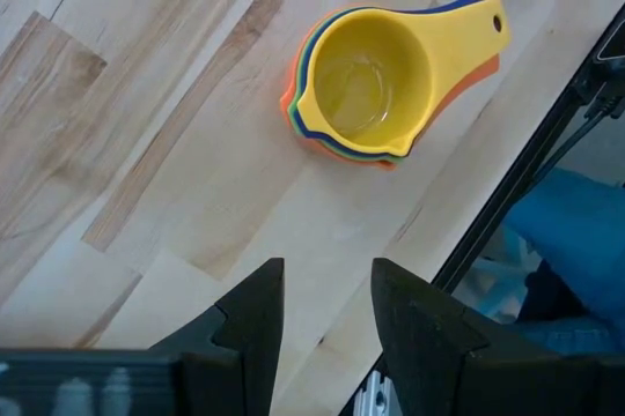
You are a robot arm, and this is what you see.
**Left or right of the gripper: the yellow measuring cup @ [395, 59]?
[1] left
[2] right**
2

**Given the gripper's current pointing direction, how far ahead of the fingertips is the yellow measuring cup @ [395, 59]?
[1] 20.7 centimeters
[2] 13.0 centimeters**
2

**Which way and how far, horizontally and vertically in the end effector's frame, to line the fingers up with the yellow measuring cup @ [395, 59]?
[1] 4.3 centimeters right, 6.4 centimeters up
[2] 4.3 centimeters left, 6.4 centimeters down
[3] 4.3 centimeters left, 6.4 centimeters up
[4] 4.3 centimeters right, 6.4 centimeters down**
1

